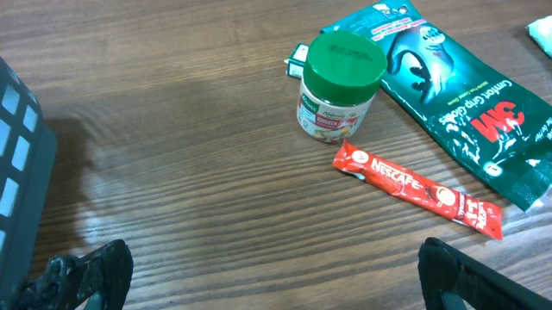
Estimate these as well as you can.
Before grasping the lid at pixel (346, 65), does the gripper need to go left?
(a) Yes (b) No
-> (b) No
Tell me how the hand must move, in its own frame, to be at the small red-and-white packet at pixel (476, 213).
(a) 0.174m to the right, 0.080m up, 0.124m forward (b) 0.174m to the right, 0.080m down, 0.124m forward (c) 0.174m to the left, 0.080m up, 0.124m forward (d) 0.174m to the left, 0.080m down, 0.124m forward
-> (b) 0.174m to the right, 0.080m down, 0.124m forward
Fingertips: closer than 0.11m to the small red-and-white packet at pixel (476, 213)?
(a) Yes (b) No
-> (b) No
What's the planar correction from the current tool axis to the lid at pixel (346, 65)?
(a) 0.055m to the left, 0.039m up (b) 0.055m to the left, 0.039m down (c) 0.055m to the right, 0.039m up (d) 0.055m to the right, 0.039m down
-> (c) 0.055m to the right, 0.039m up
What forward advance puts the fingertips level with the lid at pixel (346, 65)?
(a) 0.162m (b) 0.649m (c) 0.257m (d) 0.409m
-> (a) 0.162m
